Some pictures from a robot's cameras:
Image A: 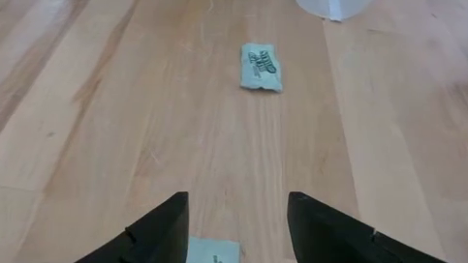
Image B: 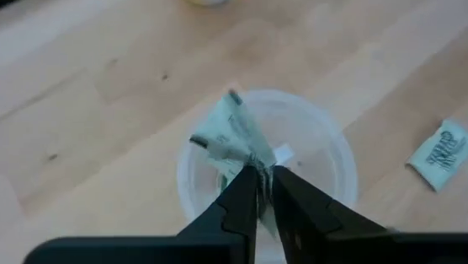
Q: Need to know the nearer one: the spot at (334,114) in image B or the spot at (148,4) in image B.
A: The spot at (334,114) in image B, by the look of it.
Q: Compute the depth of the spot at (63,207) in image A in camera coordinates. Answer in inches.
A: 6.8 inches or so.
